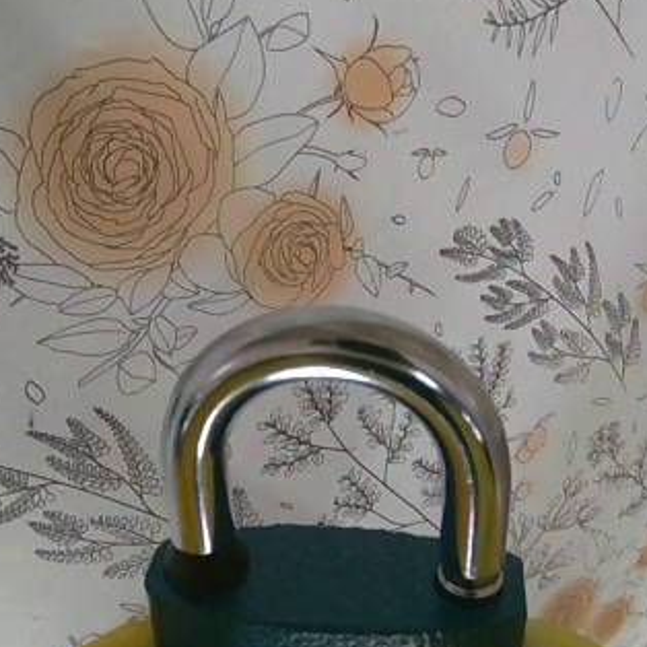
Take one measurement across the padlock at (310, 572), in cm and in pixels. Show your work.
True size ≈ 3.9 cm
Endpoints: (156, 554), (524, 598)
Size in pixels = √((524 - 156)² + (598 - 554)²) = 371 px
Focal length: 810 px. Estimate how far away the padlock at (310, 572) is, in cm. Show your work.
Distance from the camera = focal length · true size / size in pixels = 810 · 3.9 / 371 = 8.5 cm
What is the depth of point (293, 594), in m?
0.081
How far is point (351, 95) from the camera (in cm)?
16.5
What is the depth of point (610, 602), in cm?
34.7
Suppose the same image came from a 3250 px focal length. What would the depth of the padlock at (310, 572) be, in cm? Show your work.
Distance from the camera = focal length · true size / size in pixels = 3250 · 3.9 / 371 = 34.2 cm
